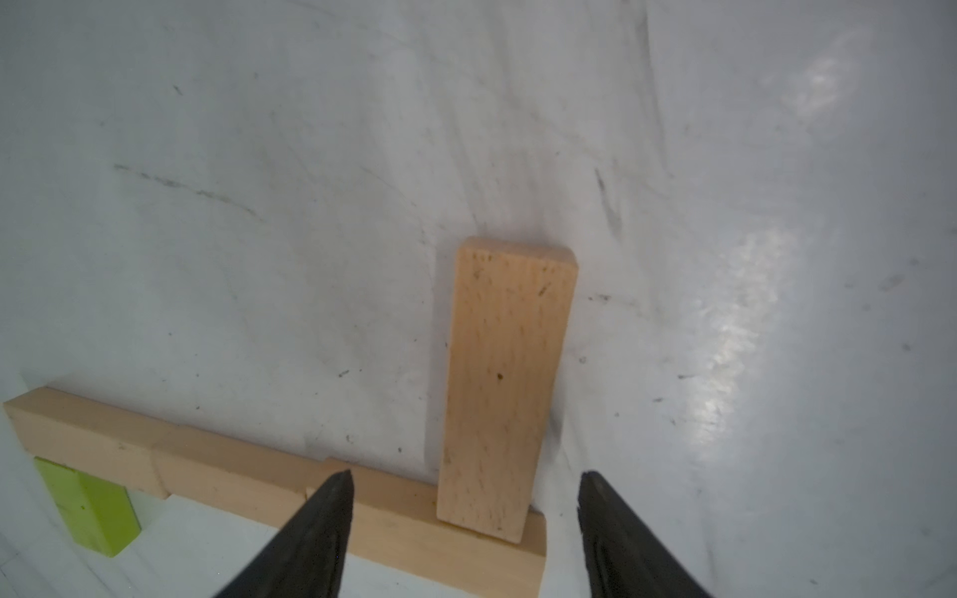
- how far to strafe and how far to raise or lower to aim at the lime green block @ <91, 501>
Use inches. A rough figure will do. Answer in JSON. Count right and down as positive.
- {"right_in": -7, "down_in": 3}
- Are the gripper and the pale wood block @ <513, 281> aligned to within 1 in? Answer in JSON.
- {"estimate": false}
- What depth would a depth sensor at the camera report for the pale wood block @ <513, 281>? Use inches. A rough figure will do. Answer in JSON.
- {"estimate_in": 3}
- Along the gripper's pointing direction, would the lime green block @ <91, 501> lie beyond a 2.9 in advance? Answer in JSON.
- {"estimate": false}
